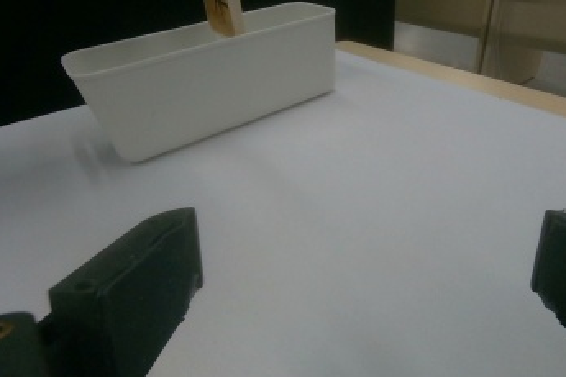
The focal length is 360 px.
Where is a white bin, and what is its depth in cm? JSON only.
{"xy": [178, 84], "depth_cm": 33.7}
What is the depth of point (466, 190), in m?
0.288
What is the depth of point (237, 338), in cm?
20.2
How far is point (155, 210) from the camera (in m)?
0.297
